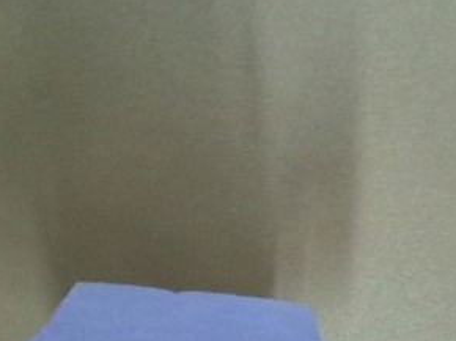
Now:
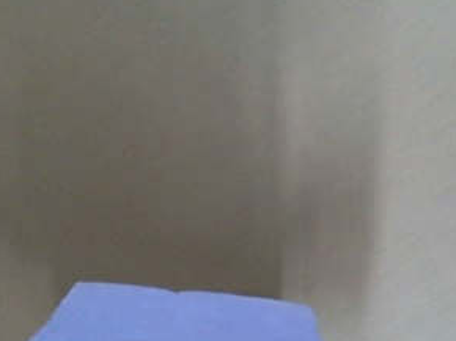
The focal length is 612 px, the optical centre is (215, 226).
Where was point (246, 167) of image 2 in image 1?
out of view
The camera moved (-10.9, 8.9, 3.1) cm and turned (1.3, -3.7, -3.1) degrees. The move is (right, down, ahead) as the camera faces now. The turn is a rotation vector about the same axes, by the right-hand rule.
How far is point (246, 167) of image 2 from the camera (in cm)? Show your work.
Match in image 1: out of view, so can't triangulate
Depth by eye ≈ 18.5 cm
